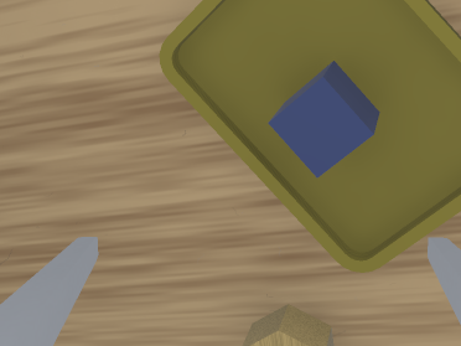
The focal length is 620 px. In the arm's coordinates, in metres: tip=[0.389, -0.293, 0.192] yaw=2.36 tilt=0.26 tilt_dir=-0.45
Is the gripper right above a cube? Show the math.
Cube: pixel (326, 119)
Spot straight below the gripper: (353, 68)
Error right in the picture ≈ -0.006 m
Error up in the picture ≈ -0.013 m
Picture right, in the arm's axes = (cos(yaw), sin(yaw)) = (cos(2.36), sin(2.36)) = (-0.710, 0.704)
Picture up, in the arm's axes = (-sin(yaw), cos(yaw)) = (-0.704, -0.710)
Move = error right × picture right + error up × picture up = -0.006 × (-0.710, 0.704) + (-0.013) × (-0.704, -0.710) = (0.013, 0.005) m
Goal = tip + move = (0.389, -0.293) + (0.013, 0.005) = (0.402, -0.288) m
Length of the move = √(0.013² + 0.005²) = 0.014 m
Lined up (within 0.02 m)? 0.014 < 0.02, so yes
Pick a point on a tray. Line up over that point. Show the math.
Tray: pixel (384, 50)
Spot straight below the gripper: (353, 68)
Error right in the picture ≈ 0.012 m
Error up in the picture ≈ 0.008 m
Picture right, in the arm's axes = (cos(yaw), sin(yaw)) = (cos(2.36), sin(2.36)) = (-0.710, 0.704)
Picture up, in the arm's axes = (-sin(yaw), cos(yaw)) = (-0.704, -0.710)
Move = error right × picture right + error up × picture up = 0.012 × (-0.710, 0.704) + 0.008 × (-0.704, -0.710) = (-0.014, 0.003) m
Goal = tip + move = (0.389, -0.293) + (-0.014, 0.003) = (0.375, -0.290) m
Length of the move = √((-0.014)² + 0.003²) = 0.014 m
Lined up before moving (within 0.02 m)? 0.014 < 0.02, so yes
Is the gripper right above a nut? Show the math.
Nut: pixel (291, 337)
Spot straight below the gripper: (353, 68)
Error right in the picture ≈ -0.019 m
Error up in the picture ≈ -0.117 m
Picture right, in the arm's axes = (cos(yaw), sin(yaw)) = (cos(2.36), sin(2.36)) = (-0.710, 0.704)
Picture up, in the arm's axes = (-sin(yaw), cos(yaw)) = (-0.704, -0.710)
Move = error right × picture right + error up × picture up = -0.019 × (-0.710, 0.704) + (-0.117) × (-0.704, -0.710) = (0.096, 0.070) m
Goal = tip + move = (0.389, -0.293) + (0.096, 0.070) = (0.485, -0.223) m
Length of the move = √(0.096² + 0.070²) = 0.119 m
Lined up (within 0.02 m)? 0.119 ≥ 0.02, so no
